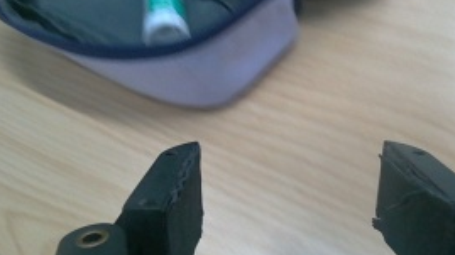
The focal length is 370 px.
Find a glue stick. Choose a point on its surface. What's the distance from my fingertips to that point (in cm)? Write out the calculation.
Where the fingertips would meet: at (288, 169), depth ~ 11.2 cm
Glue stick: at (166, 31), depth ~ 20.5 cm
Ahead = object depth - fingertip depth = 20.5 - 11.2 = 9.3 cm
Right of the fingertips ~ -6.1 cm
Down from the fingertips ~ -7.2 cm
Total distance = sqrt(ahead**2 + right**2 + down**2) = sqrt(9.3**2 + (-6.1)**2 + (-7.2)**2) = 13.2 cm
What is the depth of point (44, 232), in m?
0.155
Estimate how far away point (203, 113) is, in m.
0.195
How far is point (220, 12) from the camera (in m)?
0.249
